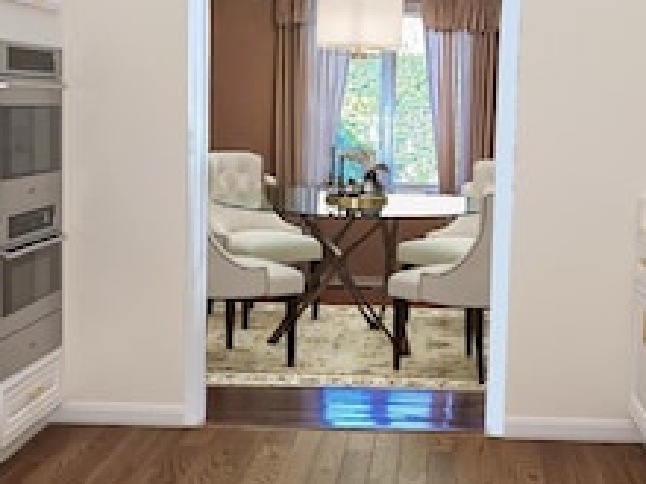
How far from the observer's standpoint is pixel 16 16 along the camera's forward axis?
14.6 ft

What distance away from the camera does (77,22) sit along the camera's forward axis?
498 cm

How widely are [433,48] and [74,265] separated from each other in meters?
4.06

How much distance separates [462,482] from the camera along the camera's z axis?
445 cm

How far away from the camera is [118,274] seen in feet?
16.7

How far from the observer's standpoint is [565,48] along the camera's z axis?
15.8ft

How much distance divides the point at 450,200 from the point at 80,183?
2.71m

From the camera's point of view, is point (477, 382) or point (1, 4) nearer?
point (1, 4)

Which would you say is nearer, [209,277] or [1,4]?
[1,4]

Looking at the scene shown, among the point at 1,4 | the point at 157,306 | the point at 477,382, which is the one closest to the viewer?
the point at 1,4

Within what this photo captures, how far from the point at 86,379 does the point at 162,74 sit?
1266 mm

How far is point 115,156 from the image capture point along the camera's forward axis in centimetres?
502

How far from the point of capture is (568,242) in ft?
16.0

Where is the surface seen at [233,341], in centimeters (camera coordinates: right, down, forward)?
(-48, 54, 691)

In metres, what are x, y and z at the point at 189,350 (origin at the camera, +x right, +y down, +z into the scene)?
(-0.53, 0.44, 5.11)

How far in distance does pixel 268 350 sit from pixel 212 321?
38.2 inches

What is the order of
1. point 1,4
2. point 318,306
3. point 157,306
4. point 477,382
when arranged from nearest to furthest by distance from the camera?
point 1,4
point 157,306
point 477,382
point 318,306

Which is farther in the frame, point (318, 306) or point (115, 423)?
point (318, 306)

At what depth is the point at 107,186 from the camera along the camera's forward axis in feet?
16.5

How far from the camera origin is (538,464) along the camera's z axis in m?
4.66

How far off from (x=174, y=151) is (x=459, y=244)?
9.05 feet

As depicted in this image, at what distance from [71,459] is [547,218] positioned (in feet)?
6.61

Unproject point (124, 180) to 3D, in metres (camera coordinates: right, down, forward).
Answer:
(-0.77, -0.24, 5.03)
